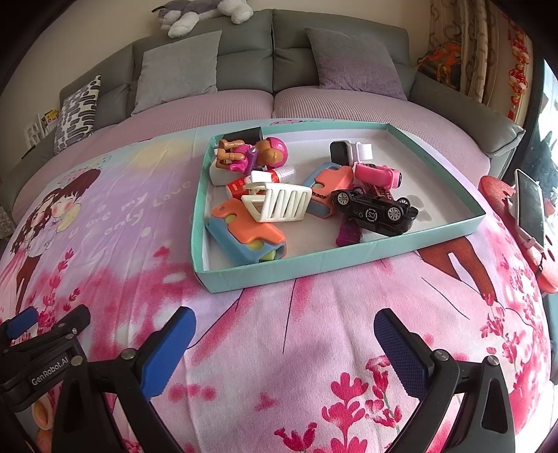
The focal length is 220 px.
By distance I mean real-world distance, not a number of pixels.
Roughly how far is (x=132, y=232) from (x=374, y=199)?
24.1 centimetres

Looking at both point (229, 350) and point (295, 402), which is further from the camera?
point (229, 350)

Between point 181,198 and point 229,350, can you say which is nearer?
point 229,350

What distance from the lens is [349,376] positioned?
0.11m

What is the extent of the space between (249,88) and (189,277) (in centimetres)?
95.4

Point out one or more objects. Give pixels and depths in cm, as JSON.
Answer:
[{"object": "black toy car", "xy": [375, 211], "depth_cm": 14.6}, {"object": "white slatted basket", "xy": [279, 204], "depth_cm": 16.3}, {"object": "pink toy", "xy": [378, 176], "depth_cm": 18.1}, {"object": "printed bedspread", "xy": [314, 331], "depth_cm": 13.2}, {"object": "teal tray", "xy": [314, 263], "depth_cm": 14.5}]

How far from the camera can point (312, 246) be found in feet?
0.57

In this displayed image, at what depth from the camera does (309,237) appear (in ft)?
0.59

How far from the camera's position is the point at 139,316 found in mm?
133

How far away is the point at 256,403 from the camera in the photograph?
0.330 ft

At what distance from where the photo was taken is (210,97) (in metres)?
0.61

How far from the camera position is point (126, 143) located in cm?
41.2

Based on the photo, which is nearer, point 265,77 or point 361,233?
point 361,233

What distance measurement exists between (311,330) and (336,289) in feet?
0.12

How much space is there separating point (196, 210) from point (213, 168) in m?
0.07

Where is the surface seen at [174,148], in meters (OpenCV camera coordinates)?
(-0.191, -0.172, 0.316)

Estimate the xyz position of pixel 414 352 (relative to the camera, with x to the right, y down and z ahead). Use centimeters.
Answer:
(5.2, 4.2, 6.5)

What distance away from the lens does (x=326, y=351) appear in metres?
0.12
